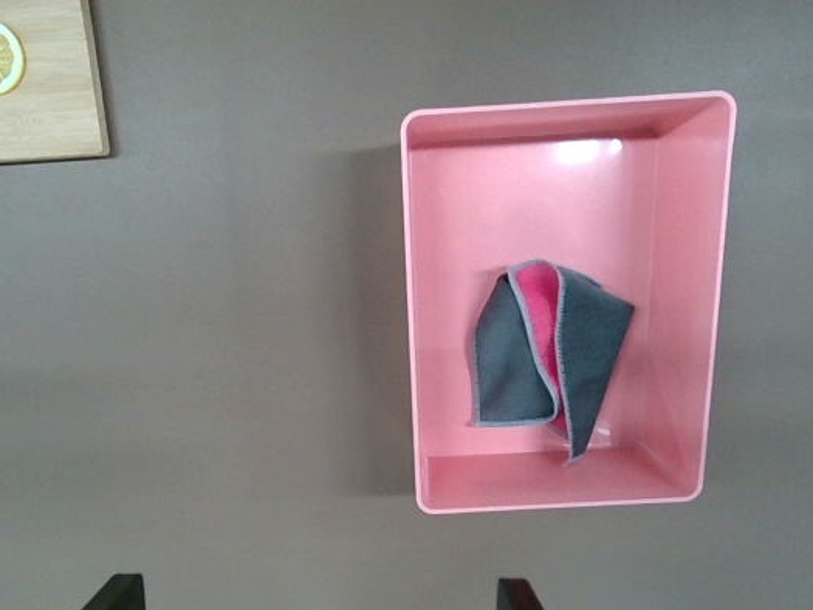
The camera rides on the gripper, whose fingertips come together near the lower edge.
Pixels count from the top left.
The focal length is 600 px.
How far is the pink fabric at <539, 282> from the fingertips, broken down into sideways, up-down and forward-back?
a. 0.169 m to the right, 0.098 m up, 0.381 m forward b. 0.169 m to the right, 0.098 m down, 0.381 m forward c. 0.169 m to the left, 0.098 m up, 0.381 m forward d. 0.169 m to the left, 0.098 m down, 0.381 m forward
a
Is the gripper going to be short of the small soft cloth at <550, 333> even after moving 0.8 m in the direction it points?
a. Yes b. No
b
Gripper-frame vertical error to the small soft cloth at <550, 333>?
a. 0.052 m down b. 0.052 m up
b
